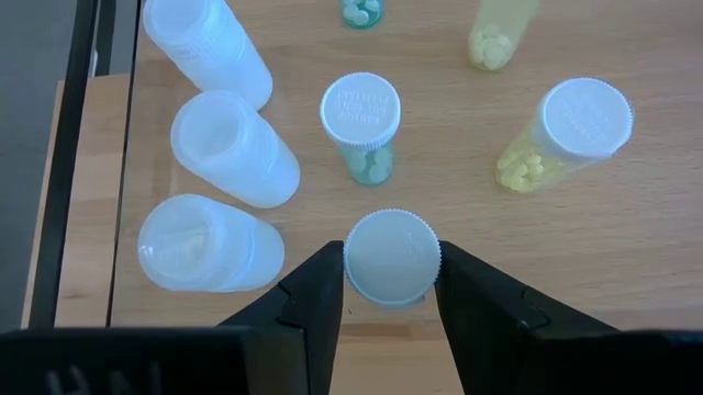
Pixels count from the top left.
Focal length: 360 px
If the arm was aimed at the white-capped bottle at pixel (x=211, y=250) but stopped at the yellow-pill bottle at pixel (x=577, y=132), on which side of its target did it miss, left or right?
right

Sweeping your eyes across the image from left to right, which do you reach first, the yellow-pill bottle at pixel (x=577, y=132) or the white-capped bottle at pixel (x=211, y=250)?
the white-capped bottle

